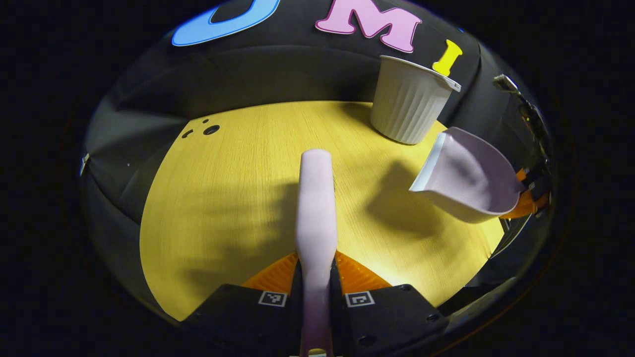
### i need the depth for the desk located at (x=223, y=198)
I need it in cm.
20.6

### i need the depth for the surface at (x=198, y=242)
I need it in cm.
15.6

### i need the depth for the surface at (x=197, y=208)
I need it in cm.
18.7

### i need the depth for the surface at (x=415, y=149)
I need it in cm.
31.8

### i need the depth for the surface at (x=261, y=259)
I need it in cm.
16.0

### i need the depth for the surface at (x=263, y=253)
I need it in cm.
16.5

